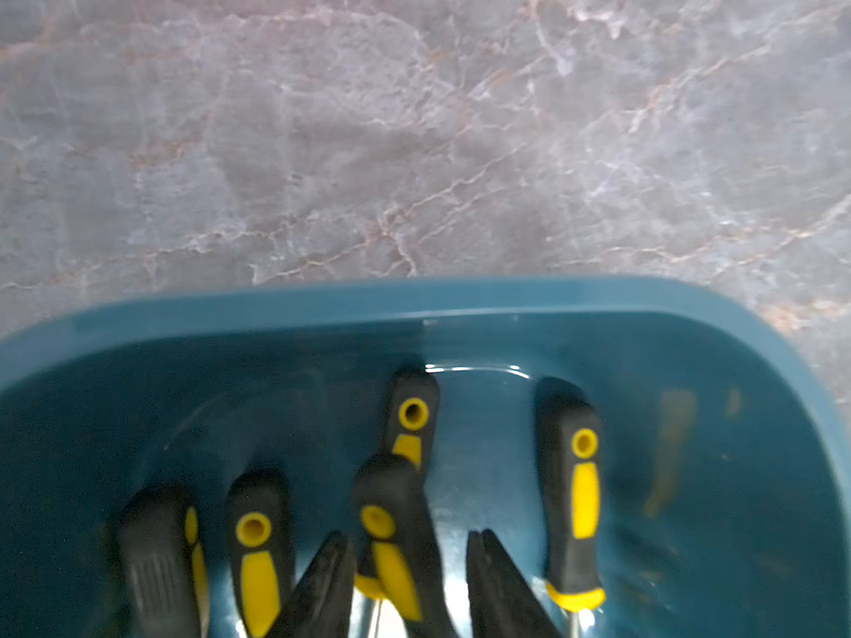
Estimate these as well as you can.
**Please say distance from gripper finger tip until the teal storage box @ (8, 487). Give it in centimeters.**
Approximately 8 cm.

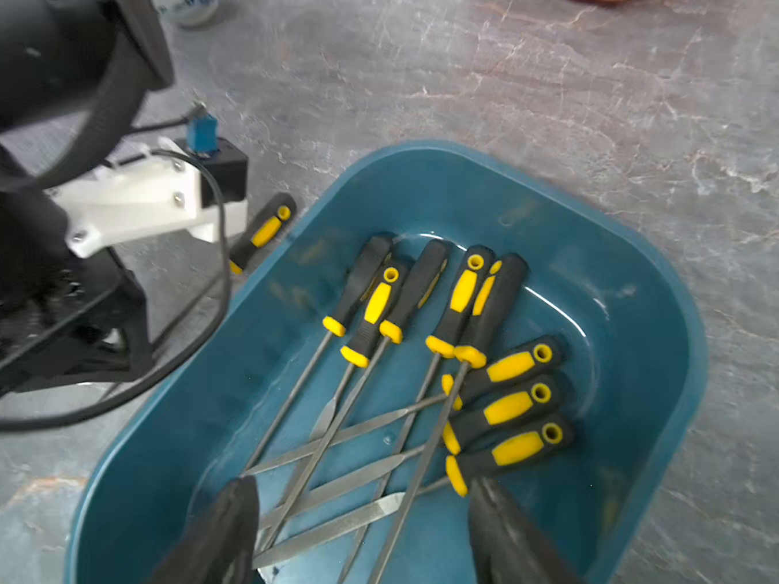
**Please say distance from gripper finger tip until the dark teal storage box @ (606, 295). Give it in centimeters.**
Approximately 15 cm.

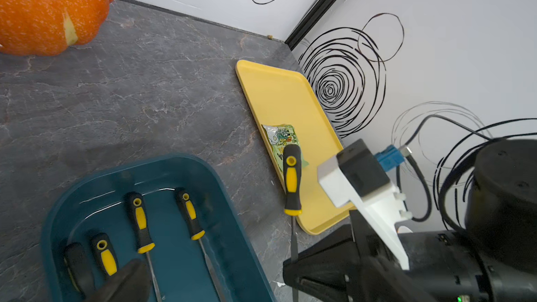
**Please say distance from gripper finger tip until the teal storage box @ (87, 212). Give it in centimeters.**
Approximately 22 cm.

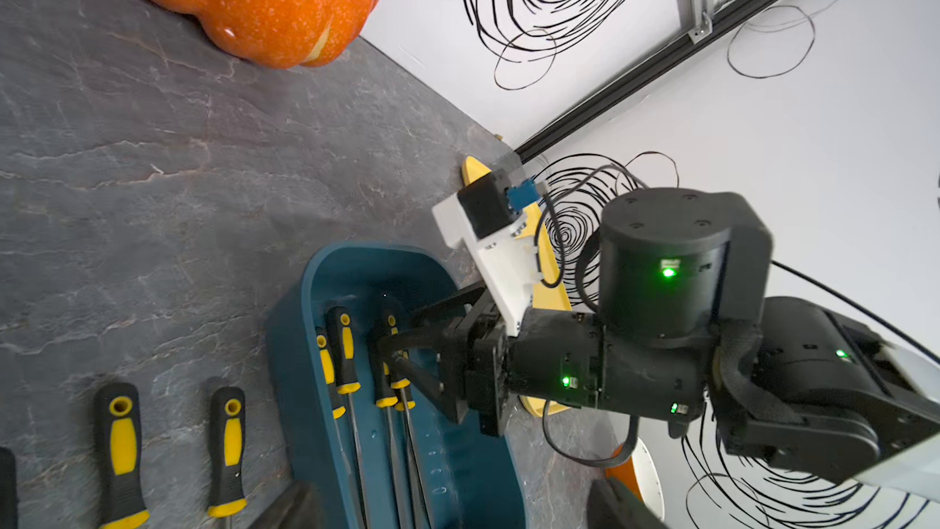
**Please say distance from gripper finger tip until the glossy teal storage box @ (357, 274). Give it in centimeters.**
Approximately 23 cm.

